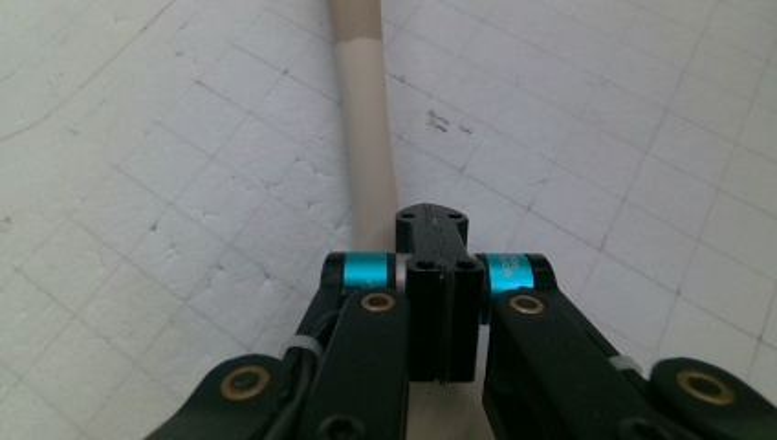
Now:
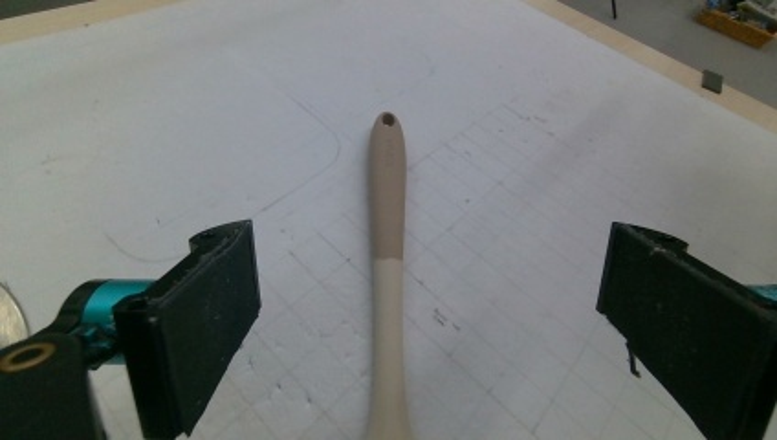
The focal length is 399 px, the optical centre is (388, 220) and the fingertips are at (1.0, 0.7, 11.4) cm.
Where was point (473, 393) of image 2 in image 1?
[506, 215]
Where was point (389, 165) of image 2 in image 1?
out of view
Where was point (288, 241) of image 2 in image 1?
[190, 65]
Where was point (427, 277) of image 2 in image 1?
[411, 71]
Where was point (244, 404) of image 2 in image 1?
[176, 301]
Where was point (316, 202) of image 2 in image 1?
[219, 0]
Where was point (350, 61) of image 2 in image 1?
out of view
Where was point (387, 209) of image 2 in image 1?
out of view
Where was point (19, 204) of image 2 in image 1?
out of view
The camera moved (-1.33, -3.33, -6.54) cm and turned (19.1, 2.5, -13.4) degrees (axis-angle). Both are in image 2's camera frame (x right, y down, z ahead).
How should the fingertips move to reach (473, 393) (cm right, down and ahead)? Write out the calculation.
Same point in image 1: (506, 215)
Lens distortion: small, but the parallax is too slight for a reliable depth
Depth ≈ 18.2 cm
Right of the camera = (x − centre x) × depth ÷ focal length = (473 − 388) × 18.2 ÷ 399 = 3.9 cm
Down from the camera = (y − centre y) × depth ÷ focal length = (393 − 220) × 18.2 ÷ 399 = 7.9 cm
From the fingertips = (right, down, depth) − fingertips = (3.9, 7.9, 18.2) − (1.0, 0.7, 11.4) = (2.9, 7.2, 6.8) cm
Between the fingers? no
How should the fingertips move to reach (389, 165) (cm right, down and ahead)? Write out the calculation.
Same point in image 1: out of view, so can't triangulate
Depth ≈ 24.0 cm
Right of the camera = (x − centre x) × depth ÷ focal length = (389 − 388) × 24.0 ÷ 399 = 0.1 cm
Down from the camera = (y − centre y) × depth ÷ focal length = (165 − 220) × 24.0 ÷ 399 = -3.3 cm
From the fingertips = (right, down, depth) − fingertips = (0.1, -3.3, 24.0) − (1.0, 0.7, 11.4) = (-0.9, -4.0, 12.6) cm
Between the fingers? no
